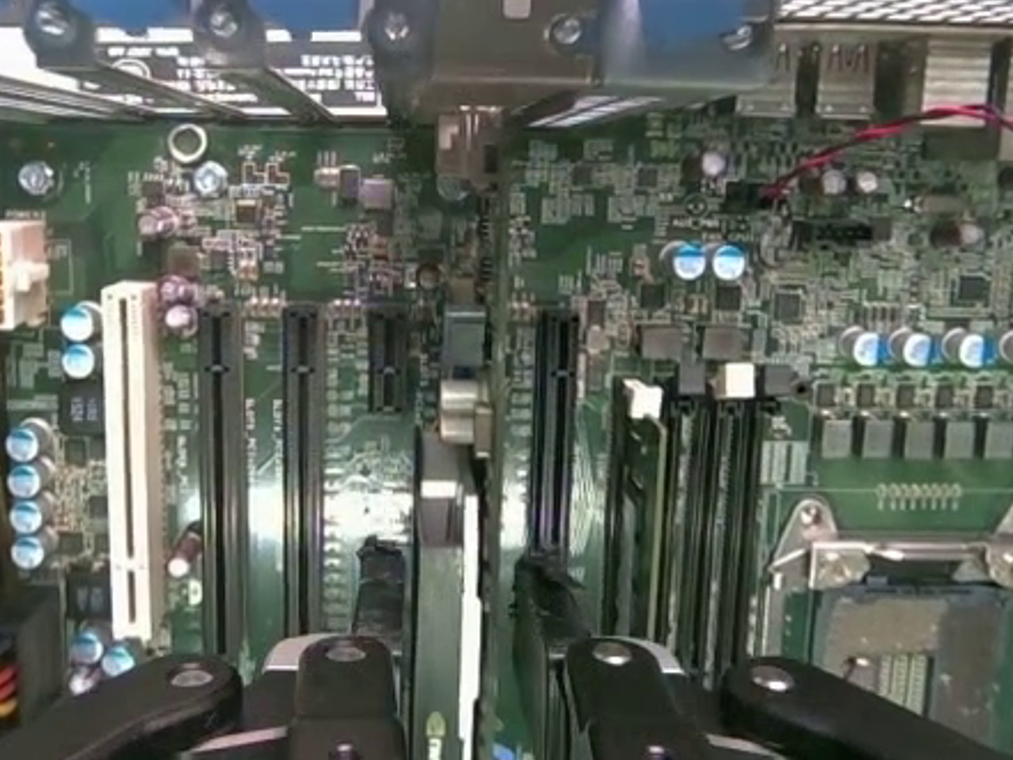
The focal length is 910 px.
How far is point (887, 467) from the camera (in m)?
0.229
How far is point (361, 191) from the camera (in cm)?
21.9
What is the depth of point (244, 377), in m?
0.224
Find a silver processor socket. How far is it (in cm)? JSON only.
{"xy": [906, 623], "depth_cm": 23.2}
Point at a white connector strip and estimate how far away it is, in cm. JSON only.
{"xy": [134, 451], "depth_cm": 21.6}
